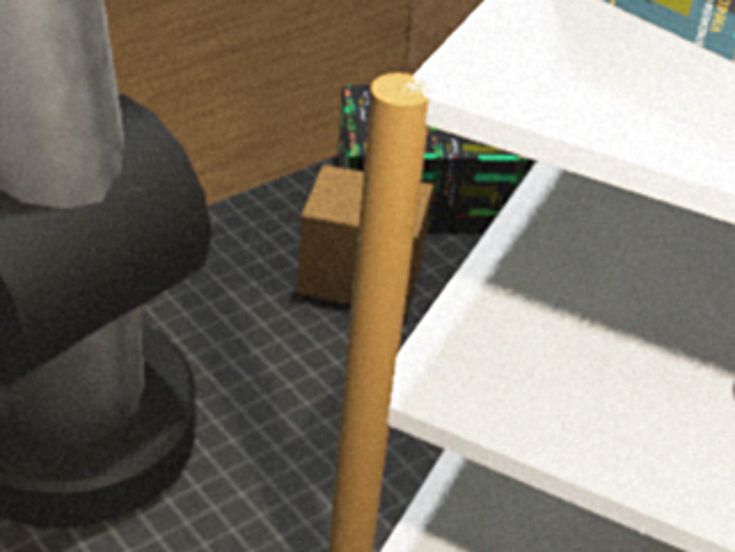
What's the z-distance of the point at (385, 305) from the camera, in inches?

About 18.8 in.

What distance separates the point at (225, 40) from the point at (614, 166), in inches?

About 88.3 in.

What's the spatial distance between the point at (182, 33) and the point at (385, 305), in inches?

About 86.7 in.

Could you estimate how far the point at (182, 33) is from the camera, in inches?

About 101.8 in.

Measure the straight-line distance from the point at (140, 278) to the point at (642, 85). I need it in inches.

About 10.3 in.

